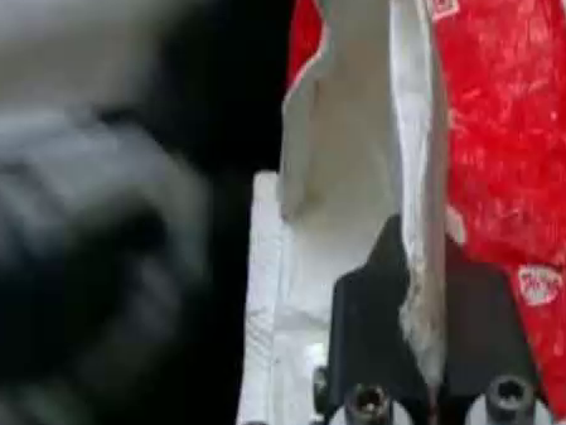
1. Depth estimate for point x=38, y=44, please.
51.0 cm or so.
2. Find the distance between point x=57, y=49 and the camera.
The camera is 51.6 cm from point x=57, y=49.
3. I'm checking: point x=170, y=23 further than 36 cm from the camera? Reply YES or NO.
YES
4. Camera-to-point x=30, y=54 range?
51.2 cm, roughly.
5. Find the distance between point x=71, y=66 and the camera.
52.6 cm or so.
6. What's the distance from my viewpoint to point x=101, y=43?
Somewhere near 52.4 cm.
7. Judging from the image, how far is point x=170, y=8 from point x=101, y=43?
Roughly 5.9 cm.
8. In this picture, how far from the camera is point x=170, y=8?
Roughly 52.3 cm from the viewpoint.
